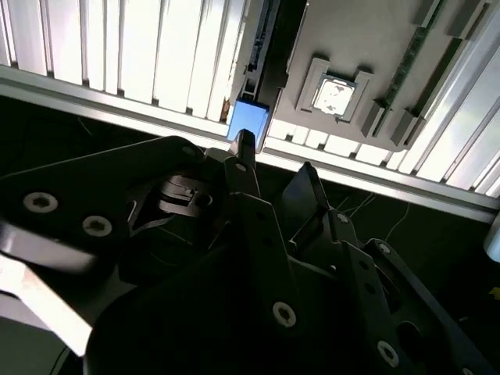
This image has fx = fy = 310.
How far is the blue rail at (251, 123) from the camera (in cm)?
18.6
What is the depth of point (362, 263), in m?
0.10
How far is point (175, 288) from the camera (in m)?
0.07
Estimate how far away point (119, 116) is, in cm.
36.2
